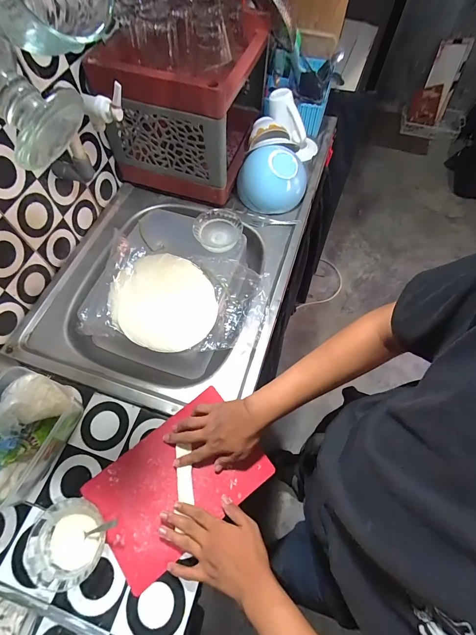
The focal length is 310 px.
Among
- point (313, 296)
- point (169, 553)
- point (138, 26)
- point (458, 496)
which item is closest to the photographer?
point (458, 496)

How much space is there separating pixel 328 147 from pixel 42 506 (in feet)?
3.687

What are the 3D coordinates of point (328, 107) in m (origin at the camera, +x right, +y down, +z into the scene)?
(0.278, -0.647, 0.950)

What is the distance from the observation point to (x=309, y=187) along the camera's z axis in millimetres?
834

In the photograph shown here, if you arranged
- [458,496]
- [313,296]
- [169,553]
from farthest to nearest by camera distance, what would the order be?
[313,296] → [169,553] → [458,496]

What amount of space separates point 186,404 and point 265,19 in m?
0.815

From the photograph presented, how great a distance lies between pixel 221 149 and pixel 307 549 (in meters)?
0.799

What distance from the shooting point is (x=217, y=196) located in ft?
2.570

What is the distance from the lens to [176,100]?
58.9 centimetres

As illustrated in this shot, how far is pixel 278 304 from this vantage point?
67.5cm

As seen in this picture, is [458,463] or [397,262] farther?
[397,262]

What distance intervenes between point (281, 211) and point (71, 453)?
0.712 m

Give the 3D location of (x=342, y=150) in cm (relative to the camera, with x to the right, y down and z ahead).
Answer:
(33.8, -54.1, 100.3)

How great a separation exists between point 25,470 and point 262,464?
37.0 centimetres

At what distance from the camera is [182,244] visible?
2.624ft

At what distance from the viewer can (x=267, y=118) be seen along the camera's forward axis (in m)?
0.824

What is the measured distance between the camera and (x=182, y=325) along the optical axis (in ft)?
2.048

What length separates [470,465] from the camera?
215 millimetres

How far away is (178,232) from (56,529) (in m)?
0.637

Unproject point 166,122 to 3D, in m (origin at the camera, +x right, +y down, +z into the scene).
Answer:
(-0.150, -0.407, 0.646)

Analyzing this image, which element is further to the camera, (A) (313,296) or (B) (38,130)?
(A) (313,296)

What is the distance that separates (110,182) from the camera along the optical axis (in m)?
0.797
